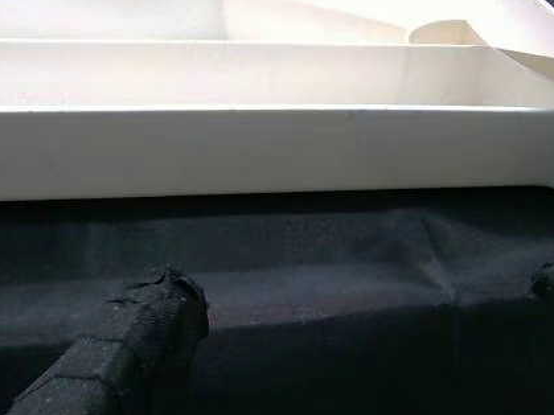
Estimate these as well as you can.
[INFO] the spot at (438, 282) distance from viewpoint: 6.2 in
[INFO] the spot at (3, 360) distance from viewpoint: 5.8 in
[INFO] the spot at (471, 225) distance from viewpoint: 6.9 in
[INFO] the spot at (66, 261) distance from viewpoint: 6.5 in
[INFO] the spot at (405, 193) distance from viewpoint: 7.4 in
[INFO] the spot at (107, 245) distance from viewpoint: 6.6 in
